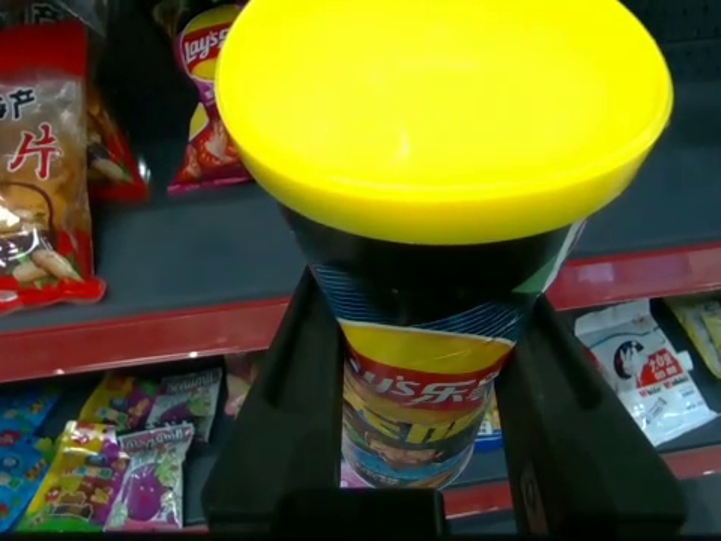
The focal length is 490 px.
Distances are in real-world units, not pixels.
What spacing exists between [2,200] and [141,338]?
0.16m

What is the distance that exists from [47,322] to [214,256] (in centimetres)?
13.2

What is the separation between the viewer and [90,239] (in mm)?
423

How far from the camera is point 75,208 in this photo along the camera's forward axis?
1.369ft

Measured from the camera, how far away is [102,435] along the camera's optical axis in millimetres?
750

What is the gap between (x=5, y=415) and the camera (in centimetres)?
80.3

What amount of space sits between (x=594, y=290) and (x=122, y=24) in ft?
1.73

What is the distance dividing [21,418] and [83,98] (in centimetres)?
59.7

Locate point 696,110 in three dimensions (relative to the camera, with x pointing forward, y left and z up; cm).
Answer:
(55.5, -39.1, 18.6)

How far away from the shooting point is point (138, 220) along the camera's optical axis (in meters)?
0.47

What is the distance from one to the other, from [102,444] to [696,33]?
979 millimetres

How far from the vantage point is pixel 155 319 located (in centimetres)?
37.3

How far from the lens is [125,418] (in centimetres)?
77.5

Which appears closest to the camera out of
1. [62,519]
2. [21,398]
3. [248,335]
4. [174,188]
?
[248,335]

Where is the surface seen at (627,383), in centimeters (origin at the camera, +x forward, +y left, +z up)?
(71.5, -40.2, -17.1)

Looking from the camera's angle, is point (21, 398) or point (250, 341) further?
point (21, 398)

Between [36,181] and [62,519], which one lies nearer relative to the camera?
[36,181]

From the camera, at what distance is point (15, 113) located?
1.405 ft

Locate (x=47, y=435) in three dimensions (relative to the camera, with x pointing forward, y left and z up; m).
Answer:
(0.784, 0.496, -0.262)

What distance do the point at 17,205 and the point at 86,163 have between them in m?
0.08

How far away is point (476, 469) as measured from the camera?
2.199 feet

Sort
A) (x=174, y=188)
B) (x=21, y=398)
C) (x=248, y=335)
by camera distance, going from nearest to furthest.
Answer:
1. (x=248, y=335)
2. (x=174, y=188)
3. (x=21, y=398)

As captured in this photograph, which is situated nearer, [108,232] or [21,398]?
[108,232]
